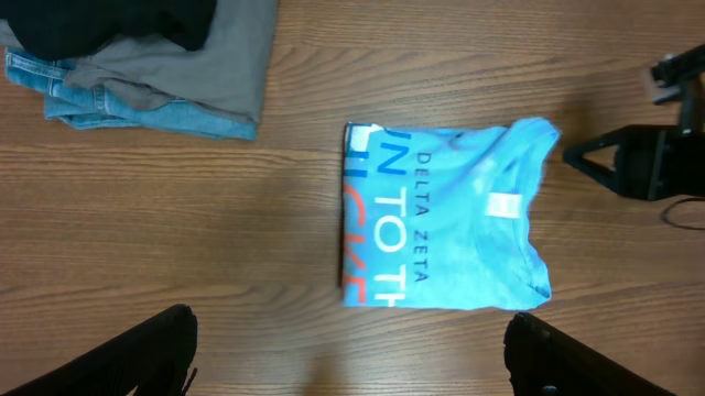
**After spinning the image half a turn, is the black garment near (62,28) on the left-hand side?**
No

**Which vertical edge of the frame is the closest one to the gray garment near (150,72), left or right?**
Left

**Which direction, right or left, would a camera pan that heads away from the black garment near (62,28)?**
Right

